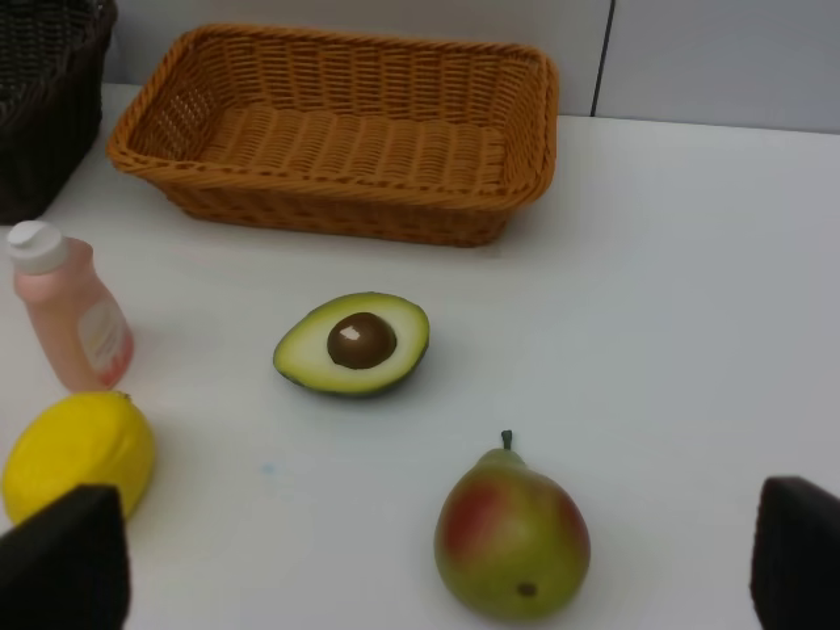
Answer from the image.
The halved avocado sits 0.449 meters from the camera.
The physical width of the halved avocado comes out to 0.090 meters.
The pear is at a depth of 0.347 meters.
